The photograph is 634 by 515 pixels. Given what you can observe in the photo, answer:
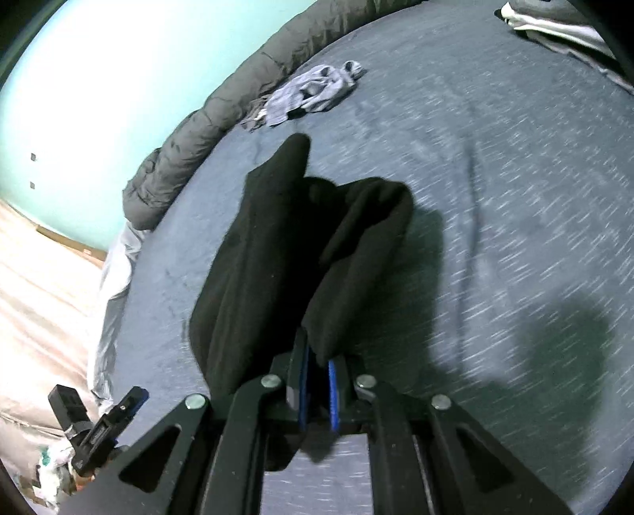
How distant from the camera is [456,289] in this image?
0.475ft

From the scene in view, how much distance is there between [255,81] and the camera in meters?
0.605

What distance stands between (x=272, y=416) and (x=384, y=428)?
34mm

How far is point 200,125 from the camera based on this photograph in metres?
0.695

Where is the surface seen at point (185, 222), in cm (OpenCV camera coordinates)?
(-36.9, -14.6, 62.0)

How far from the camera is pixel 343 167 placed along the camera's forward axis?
26.7 centimetres

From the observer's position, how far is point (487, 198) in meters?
0.149

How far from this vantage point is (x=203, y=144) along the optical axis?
73.5 centimetres

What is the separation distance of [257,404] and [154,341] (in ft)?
1.829

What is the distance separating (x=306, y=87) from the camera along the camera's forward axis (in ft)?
1.142

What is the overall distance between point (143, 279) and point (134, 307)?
11.6cm

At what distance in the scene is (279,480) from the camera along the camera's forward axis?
162 millimetres

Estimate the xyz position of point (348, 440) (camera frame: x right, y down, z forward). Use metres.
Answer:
(0.024, 0.119, 0.146)

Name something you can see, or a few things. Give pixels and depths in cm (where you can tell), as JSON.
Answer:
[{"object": "black garment", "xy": [293, 246]}, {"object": "bed", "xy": [495, 197], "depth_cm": 14.5}]

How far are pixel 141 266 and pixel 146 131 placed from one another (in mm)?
713

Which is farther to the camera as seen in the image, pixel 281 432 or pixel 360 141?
pixel 360 141

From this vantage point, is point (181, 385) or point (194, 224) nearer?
point (181, 385)

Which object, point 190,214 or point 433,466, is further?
point 190,214
